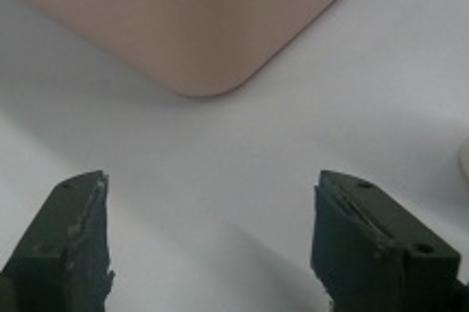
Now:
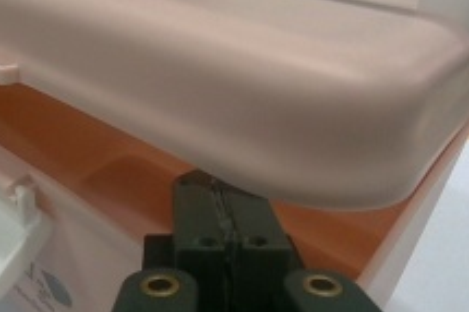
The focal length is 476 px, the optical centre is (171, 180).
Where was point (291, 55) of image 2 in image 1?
out of view
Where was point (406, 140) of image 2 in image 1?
out of view
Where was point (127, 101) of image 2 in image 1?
out of view
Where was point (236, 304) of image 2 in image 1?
moved
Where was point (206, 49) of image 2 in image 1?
out of view
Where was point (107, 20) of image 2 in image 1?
out of view
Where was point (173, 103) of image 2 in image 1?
out of view
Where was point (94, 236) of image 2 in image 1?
out of view
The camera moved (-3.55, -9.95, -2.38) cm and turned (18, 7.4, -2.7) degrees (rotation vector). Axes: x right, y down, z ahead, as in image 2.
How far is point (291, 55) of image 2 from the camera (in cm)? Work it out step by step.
Match in image 1: out of view, so can't triangulate
Depth by eye: about 7.0 cm
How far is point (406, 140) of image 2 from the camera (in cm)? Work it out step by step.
Match in image 1: out of view, so can't triangulate
Depth by eye: about 7.0 cm
